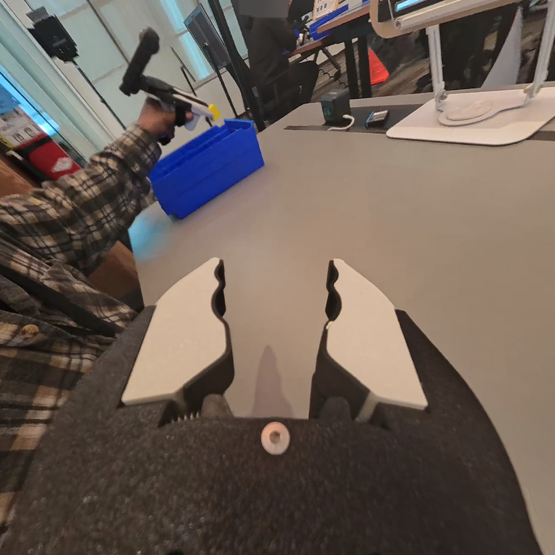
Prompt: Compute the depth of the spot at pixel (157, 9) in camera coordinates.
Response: 3.68 metres

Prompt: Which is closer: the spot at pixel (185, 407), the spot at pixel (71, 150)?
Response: the spot at pixel (185, 407)

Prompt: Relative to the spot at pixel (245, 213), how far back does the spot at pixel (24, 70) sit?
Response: 2.64 metres

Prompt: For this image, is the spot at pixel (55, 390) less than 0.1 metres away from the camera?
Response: no

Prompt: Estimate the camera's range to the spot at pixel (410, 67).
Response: 2.96 metres

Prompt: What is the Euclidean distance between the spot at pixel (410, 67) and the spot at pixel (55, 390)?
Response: 4.34 metres

